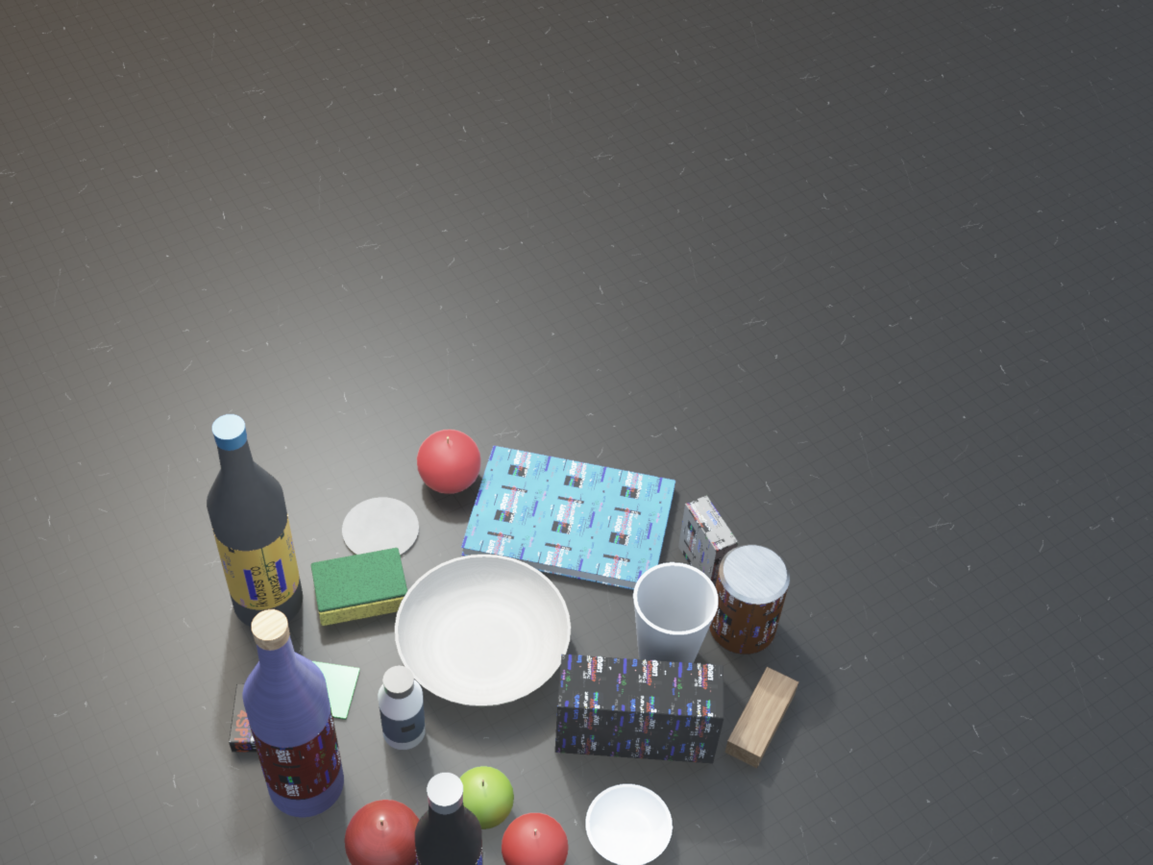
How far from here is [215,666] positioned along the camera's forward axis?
61.96 inches

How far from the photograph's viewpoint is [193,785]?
1.488 m

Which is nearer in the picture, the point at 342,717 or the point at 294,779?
the point at 294,779

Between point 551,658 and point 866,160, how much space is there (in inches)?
37.31

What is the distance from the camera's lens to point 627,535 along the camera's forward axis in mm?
1680

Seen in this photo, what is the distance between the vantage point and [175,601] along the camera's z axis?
162.2 cm

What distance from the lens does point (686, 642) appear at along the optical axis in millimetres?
1507

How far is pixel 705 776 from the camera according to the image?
1.516 metres

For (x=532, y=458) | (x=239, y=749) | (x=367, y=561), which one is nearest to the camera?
(x=239, y=749)

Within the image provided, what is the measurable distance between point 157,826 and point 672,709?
51.9 cm

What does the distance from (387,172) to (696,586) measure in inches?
32.87

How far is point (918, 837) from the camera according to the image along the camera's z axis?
4.866 ft

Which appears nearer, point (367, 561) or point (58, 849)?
point (58, 849)

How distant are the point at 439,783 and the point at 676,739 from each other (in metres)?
0.321

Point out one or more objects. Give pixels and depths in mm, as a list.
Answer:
- cup (673, 609): 1590 mm
- sponge (358, 585): 1604 mm

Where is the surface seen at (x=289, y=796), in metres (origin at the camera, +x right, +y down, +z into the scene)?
(-0.277, 0.352, 1.435)

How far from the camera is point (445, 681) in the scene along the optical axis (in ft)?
5.123

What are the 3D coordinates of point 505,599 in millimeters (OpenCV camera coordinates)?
(-78, 183, 1629)
